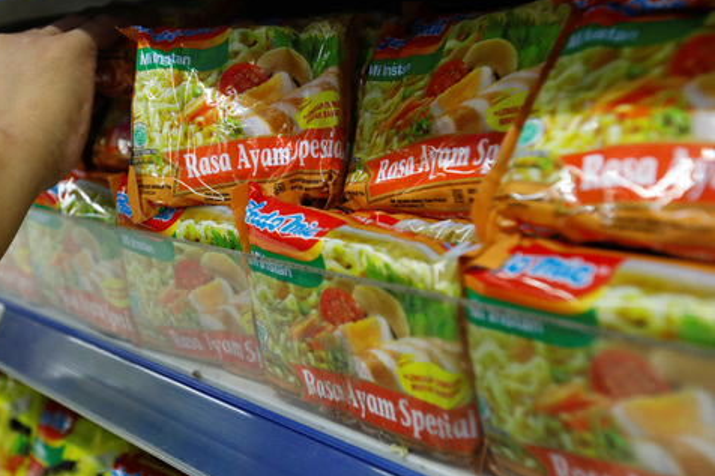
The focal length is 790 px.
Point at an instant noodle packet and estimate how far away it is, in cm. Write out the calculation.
Location: (362, 322)
Opposite edges: (236, 189), (476, 463)
Apparent size = √((476 - 236)² + (463 - 189)²) = 364 px
Physical size ≈ 14.0 cm
Depth = focal length × physical size / apparent size = 790 × 14.0 / 364 = 30.4 cm
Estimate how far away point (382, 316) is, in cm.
29.3
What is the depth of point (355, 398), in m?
0.310
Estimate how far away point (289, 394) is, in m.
0.338
